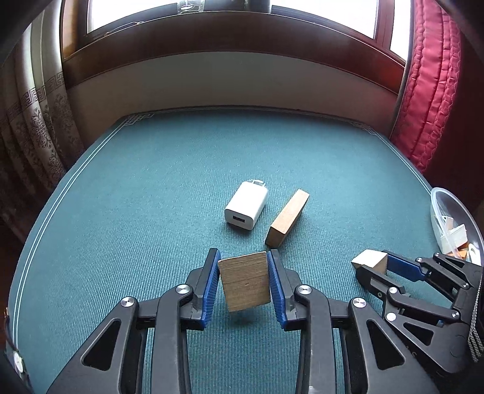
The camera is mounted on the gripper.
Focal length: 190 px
Pulled directly away from the camera, would the white charger plug lead the way ahead of the light wooden block at pixel (244,275)?
=> yes
Would the light wooden block at pixel (244,275) need a longer hook than the white charger plug to pull it in to the camera?
=> no
